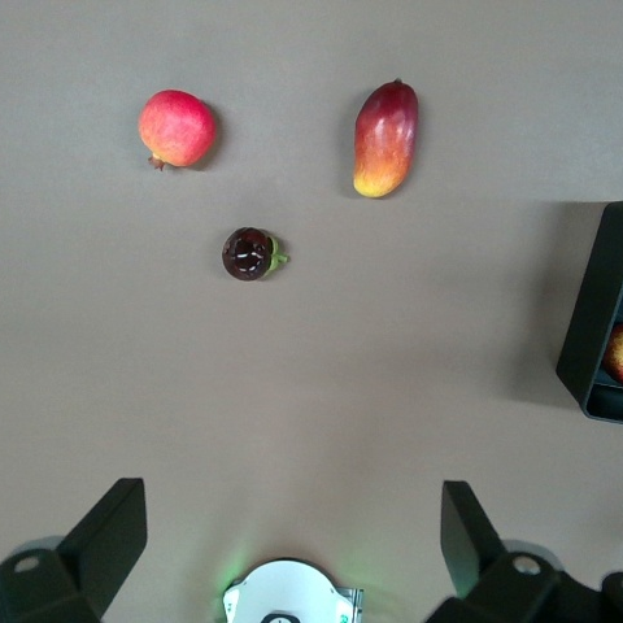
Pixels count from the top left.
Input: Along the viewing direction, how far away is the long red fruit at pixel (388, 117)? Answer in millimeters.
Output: about 517 mm
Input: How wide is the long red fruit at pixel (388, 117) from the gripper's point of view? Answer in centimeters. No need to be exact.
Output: about 6 cm
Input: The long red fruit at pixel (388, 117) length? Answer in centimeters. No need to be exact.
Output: about 12 cm
